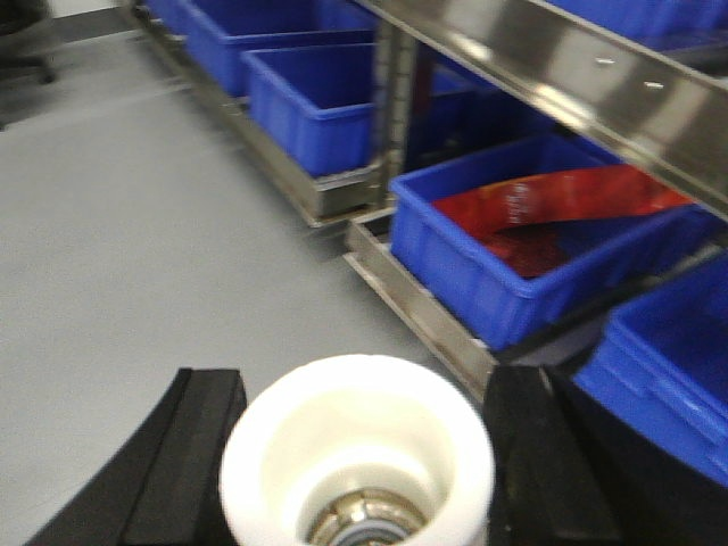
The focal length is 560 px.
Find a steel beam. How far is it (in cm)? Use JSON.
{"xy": [546, 58], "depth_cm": 65.7}
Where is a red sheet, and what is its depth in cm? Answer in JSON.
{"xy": [546, 209], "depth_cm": 124.1}
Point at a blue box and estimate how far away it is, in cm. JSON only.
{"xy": [489, 286], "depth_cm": 96.8}
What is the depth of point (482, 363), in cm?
100.8
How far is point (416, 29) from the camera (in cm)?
85.4
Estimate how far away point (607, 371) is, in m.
0.781
